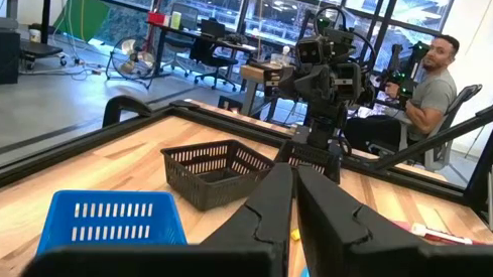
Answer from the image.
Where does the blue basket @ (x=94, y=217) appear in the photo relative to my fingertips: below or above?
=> below
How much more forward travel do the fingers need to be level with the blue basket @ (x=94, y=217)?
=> 17.1 cm
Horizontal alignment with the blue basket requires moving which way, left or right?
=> left
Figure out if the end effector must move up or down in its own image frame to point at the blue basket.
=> down
